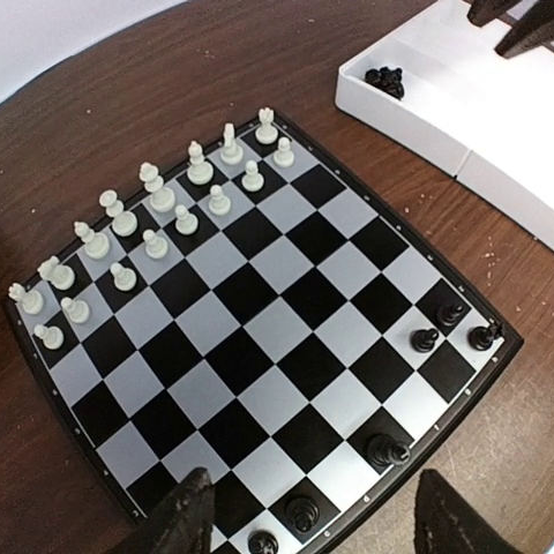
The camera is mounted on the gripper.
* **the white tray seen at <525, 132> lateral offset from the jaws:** 0.213 m to the right
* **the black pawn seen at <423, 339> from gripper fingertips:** 0.162 m
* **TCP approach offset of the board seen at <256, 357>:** 0.135 m
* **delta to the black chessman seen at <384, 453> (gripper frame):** 0.042 m to the right, 0.091 m down, 0.093 m forward
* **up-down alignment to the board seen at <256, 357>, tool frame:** 0.050 m down
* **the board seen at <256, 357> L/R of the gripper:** left
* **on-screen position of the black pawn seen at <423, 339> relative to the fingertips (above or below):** above
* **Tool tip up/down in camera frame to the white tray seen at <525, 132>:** up
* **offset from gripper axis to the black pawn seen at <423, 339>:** 0.068 m to the right, 0.041 m down
